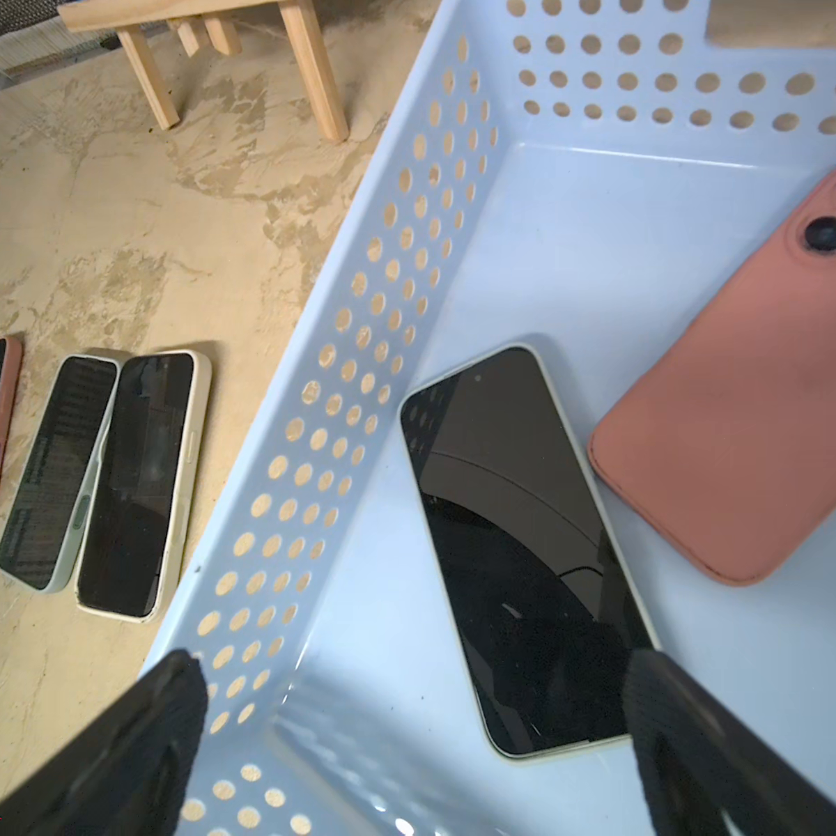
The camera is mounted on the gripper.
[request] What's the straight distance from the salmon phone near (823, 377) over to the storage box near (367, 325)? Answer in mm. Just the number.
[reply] 172
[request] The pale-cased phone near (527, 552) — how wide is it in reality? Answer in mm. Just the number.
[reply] 70
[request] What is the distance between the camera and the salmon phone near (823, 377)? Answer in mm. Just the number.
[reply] 169
